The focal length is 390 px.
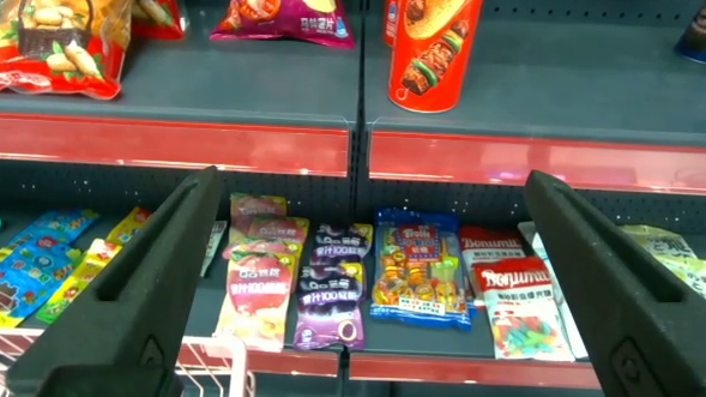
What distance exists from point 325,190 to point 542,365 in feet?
1.541

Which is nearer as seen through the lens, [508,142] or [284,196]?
[508,142]

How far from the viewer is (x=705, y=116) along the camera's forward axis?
14.04 inches

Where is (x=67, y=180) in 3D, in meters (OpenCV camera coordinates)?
(-0.583, -0.037, 0.790)

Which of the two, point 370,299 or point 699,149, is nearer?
point 699,149

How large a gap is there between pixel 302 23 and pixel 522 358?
0.572m

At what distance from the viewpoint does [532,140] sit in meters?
0.322

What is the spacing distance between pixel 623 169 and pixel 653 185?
3.0cm

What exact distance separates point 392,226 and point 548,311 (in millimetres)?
294

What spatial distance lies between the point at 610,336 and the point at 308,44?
0.433 m

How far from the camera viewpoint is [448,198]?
2.555 ft

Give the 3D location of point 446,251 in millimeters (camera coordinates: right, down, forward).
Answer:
(170, 95, 710)

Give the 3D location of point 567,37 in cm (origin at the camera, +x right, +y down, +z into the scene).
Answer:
(28.0, -20.9, 51.3)

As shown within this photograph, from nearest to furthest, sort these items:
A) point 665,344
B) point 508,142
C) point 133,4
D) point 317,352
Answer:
point 665,344 < point 508,142 < point 133,4 < point 317,352

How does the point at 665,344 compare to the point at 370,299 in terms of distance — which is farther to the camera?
the point at 370,299

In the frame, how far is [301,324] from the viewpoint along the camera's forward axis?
0.619 meters

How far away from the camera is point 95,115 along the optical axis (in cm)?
33.5

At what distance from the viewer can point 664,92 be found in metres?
0.399

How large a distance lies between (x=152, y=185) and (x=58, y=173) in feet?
0.634

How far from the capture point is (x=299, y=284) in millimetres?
674

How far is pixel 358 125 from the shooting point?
342mm

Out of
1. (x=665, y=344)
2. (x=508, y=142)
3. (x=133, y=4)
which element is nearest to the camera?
(x=665, y=344)

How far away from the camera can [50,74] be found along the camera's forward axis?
34.8 centimetres
